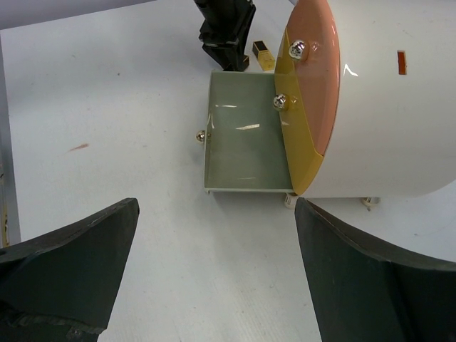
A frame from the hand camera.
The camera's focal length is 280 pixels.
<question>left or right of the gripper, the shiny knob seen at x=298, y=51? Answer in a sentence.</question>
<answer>Pretty sure it's right.</answer>
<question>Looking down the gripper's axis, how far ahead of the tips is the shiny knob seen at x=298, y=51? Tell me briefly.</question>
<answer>Looks like 7.8 inches.</answer>
